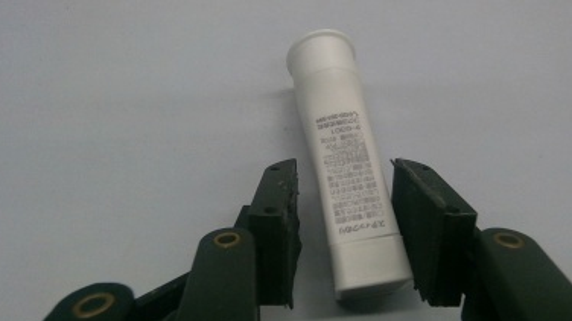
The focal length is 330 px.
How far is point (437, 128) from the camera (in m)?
0.131
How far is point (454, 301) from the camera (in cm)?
7.3
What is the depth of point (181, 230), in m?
0.109
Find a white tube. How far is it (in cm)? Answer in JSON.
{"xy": [347, 175], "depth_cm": 9.1}
